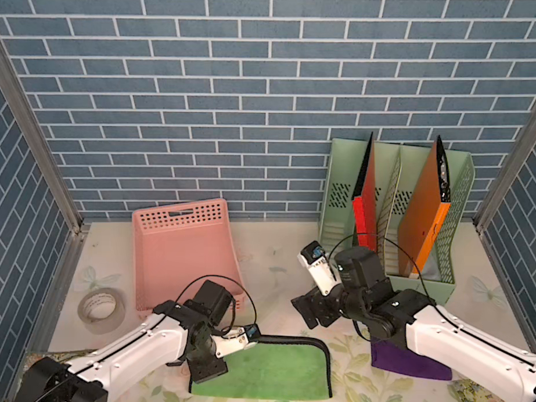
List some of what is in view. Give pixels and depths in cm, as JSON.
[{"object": "clear packing tape roll", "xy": [102, 310], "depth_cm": 102.8}]
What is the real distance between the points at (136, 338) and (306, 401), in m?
0.465
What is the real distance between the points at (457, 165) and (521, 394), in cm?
69.7
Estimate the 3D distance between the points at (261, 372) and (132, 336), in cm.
42.3
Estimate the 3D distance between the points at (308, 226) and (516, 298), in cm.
58.1
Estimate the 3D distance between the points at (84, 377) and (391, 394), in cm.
66.3
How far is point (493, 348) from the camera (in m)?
0.517
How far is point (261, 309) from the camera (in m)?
1.045
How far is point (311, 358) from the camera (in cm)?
94.6
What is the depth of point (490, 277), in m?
1.117
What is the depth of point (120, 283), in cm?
109.5
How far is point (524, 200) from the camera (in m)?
1.084
